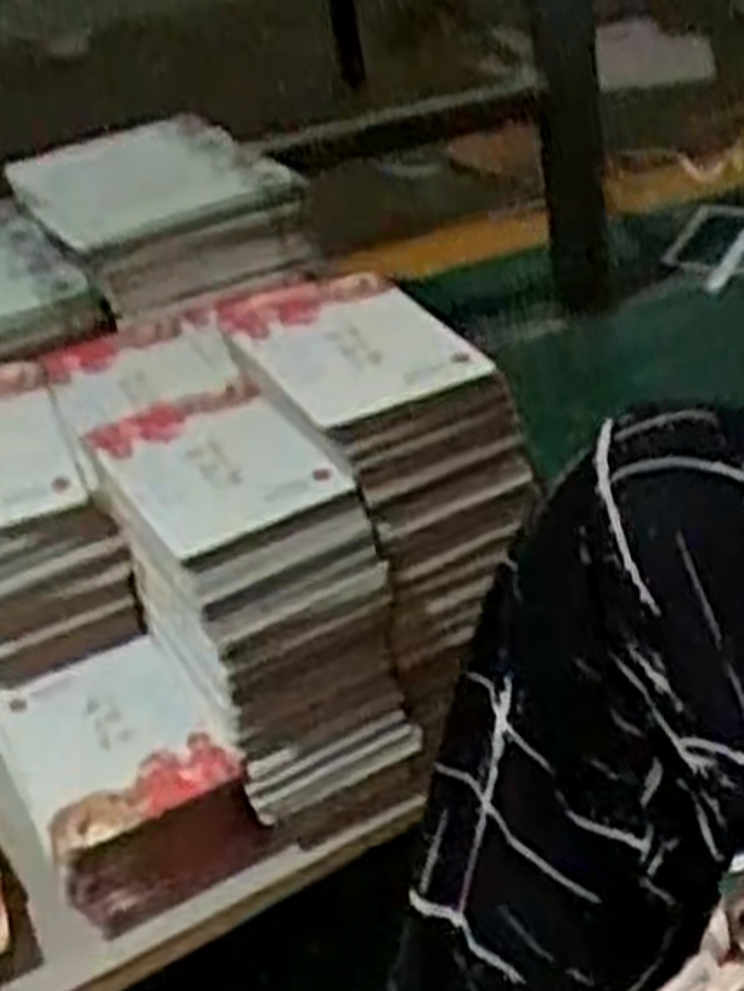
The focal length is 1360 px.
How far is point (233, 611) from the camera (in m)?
0.65
